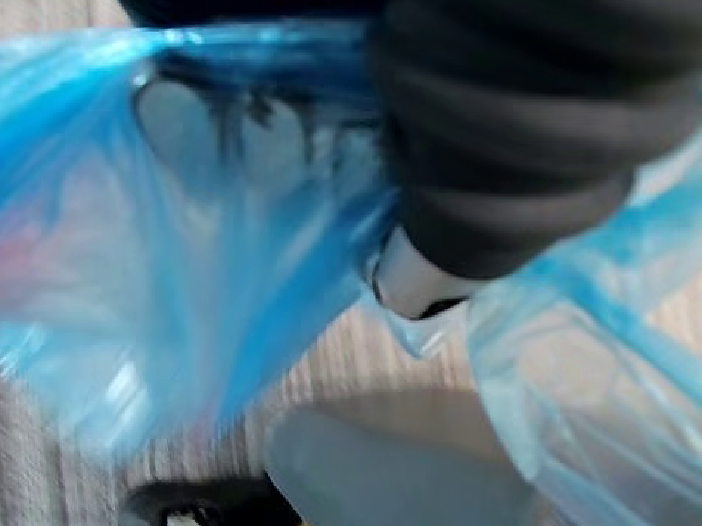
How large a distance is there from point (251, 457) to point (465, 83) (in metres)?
0.561

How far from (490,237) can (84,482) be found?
54.9 cm

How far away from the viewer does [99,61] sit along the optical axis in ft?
0.405

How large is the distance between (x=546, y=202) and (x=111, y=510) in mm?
566

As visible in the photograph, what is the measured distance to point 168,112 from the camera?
0.359 feet

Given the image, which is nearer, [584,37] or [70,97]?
[584,37]

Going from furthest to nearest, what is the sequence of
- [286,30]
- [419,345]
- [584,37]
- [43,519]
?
[43,519] → [419,345] → [286,30] → [584,37]

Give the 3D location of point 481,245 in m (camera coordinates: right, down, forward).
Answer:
(0.021, -0.003, 0.071)

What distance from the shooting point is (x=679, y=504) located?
0.111 metres

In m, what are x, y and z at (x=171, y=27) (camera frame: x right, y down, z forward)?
(-0.029, -0.039, 0.073)

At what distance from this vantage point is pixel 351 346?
61.4 cm

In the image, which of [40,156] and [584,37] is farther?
[40,156]

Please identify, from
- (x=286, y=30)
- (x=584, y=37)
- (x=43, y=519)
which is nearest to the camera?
(x=584, y=37)

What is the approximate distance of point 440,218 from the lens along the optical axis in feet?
0.231

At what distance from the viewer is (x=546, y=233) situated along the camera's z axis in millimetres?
66

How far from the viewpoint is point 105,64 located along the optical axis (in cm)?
12.2

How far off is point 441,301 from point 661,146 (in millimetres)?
55

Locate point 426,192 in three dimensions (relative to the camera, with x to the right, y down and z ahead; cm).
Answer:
(1.2, -1.1, 6.9)

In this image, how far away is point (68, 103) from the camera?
0.418ft

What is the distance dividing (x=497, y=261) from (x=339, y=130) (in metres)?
0.053

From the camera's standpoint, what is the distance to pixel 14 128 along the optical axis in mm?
134

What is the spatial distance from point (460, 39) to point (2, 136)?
0.141 meters

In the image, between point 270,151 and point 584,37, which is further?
point 270,151
